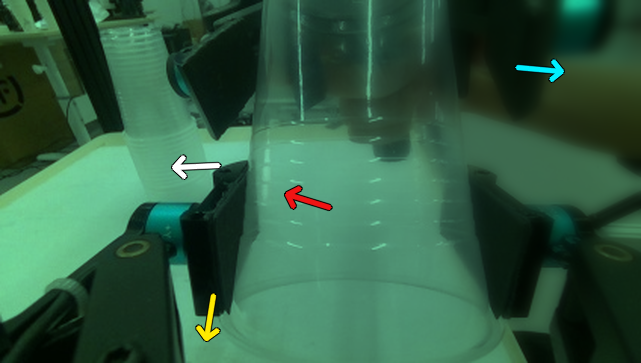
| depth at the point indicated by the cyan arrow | 266 millimetres |
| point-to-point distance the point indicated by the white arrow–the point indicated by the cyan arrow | 356 millimetres |
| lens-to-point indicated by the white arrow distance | 326 millimetres |
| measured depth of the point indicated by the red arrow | 75 millimetres |
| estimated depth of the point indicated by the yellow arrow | 223 millimetres |
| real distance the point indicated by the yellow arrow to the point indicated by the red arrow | 194 millimetres |
